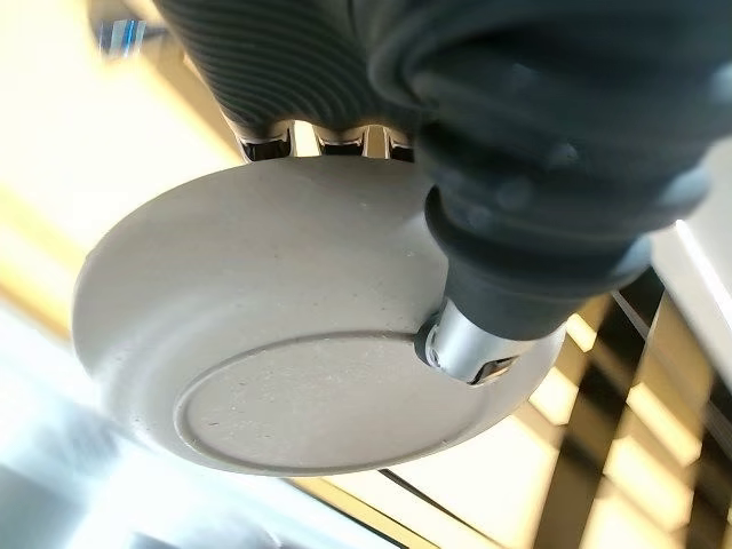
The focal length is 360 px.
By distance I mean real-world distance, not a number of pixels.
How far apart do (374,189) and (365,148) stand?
3.0cm

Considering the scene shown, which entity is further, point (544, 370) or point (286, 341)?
point (544, 370)

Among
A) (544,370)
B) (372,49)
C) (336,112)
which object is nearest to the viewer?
(372,49)

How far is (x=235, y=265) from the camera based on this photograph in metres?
0.100

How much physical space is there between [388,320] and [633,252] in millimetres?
65

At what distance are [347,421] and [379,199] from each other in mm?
103

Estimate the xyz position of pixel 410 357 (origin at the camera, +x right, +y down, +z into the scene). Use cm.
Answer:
(1.3, 2.2, 12.4)

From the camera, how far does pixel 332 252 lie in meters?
0.099

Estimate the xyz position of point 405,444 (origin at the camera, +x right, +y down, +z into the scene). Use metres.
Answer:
(0.016, 0.078, 0.187)

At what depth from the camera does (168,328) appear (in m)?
0.106

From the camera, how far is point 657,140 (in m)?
0.045

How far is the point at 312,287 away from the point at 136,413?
0.082m

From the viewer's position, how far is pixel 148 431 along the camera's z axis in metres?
0.134

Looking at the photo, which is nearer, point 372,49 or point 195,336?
point 372,49

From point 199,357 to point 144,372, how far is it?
0.065 feet

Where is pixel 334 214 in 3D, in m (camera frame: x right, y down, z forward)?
(-0.011, -0.022, 0.096)

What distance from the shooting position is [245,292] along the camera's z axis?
0.102 metres

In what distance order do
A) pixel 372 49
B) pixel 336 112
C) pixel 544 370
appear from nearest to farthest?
pixel 372 49 → pixel 336 112 → pixel 544 370

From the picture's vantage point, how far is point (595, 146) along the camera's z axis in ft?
0.154

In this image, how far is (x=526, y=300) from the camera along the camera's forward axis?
0.231ft

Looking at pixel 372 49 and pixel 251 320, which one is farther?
pixel 251 320

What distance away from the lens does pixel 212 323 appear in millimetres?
105
